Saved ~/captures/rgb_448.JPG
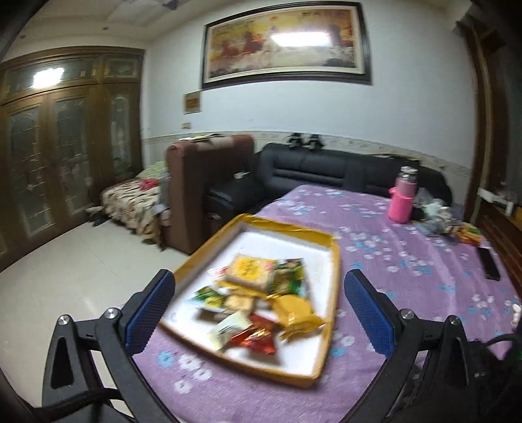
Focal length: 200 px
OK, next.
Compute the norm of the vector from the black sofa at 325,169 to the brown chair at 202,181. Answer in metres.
about 0.97 m

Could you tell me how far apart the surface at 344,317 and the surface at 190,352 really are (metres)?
about 0.22 m

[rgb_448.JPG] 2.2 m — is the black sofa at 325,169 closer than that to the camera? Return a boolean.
true

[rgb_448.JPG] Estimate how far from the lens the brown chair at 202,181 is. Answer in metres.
about 1.43 m

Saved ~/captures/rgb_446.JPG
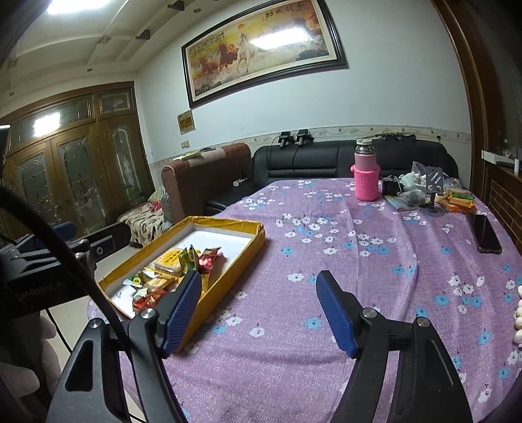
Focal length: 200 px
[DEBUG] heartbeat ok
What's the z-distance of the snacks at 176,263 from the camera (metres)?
about 0.35 m

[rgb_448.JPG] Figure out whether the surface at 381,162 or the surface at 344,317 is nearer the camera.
the surface at 344,317

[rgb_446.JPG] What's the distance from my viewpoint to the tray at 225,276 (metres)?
about 0.29 m

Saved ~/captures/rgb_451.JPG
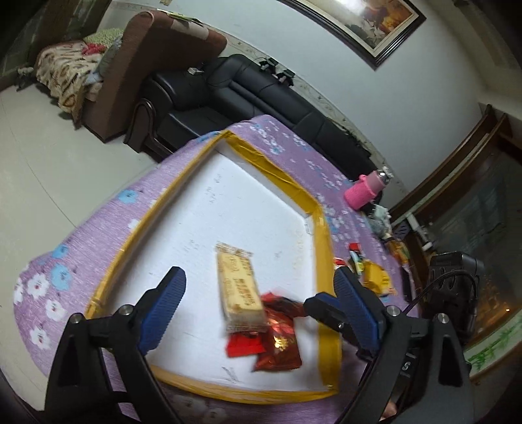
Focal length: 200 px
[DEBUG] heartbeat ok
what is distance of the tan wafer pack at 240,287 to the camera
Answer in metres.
about 0.17 m

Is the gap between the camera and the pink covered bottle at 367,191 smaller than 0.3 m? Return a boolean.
false

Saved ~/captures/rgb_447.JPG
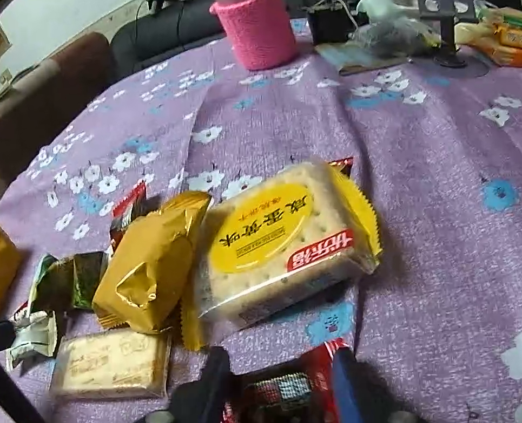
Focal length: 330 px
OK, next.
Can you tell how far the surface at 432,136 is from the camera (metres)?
about 0.19 m

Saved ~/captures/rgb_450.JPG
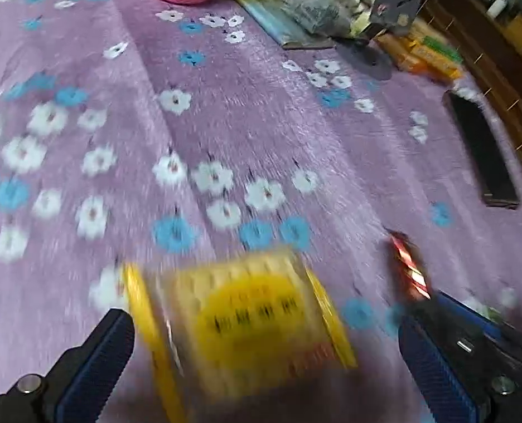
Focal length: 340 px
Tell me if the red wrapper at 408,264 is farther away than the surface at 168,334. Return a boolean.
true

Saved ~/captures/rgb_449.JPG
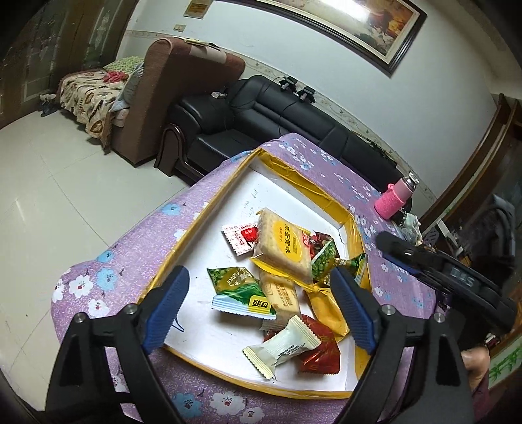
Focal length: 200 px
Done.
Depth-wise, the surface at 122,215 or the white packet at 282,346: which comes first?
the white packet at 282,346

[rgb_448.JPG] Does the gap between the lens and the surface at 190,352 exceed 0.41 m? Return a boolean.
false

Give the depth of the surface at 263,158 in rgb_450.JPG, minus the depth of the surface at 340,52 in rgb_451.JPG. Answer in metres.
-0.92 m

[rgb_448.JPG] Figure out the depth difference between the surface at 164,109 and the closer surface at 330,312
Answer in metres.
about 2.12 m

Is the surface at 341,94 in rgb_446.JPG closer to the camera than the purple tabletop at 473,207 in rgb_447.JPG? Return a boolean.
false

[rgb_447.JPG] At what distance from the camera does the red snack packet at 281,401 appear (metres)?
about 0.10 m

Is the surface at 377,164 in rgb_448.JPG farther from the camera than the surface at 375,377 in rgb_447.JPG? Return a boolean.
true

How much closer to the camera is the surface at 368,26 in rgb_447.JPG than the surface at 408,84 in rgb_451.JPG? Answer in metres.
0.82 m

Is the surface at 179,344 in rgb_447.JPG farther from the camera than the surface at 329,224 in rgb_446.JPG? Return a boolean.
false

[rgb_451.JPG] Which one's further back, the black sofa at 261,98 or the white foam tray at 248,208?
the black sofa

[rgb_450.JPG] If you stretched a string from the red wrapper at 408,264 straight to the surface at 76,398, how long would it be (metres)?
about 0.19 m

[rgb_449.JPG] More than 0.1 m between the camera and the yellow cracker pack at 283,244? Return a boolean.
true

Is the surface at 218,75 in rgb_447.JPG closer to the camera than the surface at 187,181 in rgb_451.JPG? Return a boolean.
false

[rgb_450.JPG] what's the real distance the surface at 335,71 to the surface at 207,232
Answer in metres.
about 0.22 m

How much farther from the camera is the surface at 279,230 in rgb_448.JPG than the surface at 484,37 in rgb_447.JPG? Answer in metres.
0.18 m

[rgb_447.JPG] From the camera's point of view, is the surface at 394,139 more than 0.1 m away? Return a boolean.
true

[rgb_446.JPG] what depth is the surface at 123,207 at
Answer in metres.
about 2.62 m

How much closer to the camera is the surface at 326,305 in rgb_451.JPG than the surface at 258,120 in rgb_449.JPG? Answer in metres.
1.24 m

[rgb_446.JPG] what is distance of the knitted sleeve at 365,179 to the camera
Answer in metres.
about 0.51 m

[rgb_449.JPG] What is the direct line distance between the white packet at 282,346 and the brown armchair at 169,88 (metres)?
about 1.29 m

